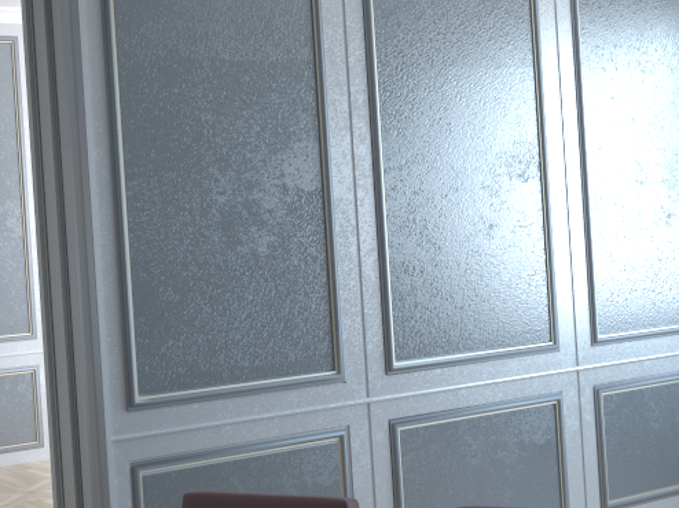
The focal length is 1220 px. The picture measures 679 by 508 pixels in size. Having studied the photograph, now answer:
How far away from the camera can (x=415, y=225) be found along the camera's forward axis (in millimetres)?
4381

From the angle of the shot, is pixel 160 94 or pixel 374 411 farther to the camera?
pixel 374 411

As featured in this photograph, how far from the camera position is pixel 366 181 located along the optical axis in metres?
4.26

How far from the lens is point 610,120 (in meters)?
4.99

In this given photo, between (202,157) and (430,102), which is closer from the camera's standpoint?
(202,157)

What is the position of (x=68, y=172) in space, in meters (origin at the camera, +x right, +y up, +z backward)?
(-0.82, 0.25, -3.64)

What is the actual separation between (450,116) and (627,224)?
1.01 metres

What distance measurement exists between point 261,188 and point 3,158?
12.1 ft

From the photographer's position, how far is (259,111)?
4.01 m

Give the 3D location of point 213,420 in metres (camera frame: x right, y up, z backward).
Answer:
(-0.40, -0.53, -3.87)

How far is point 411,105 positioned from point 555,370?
1200 mm

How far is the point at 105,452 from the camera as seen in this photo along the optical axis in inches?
144

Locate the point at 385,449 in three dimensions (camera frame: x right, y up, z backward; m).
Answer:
(0.16, -0.68, -4.27)

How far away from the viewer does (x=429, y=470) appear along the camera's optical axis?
14.4ft

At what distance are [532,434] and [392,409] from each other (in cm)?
69

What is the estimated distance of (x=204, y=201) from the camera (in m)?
3.88

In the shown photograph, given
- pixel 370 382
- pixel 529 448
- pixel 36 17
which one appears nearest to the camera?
pixel 36 17

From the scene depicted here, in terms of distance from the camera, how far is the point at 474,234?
4542mm

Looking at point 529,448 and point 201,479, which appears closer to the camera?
point 201,479

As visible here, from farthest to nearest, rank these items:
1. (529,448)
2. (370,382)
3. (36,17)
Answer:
(529,448) > (370,382) > (36,17)

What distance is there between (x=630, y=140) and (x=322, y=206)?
5.14 ft

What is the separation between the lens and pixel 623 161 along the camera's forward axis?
5020mm

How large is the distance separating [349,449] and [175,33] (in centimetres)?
152
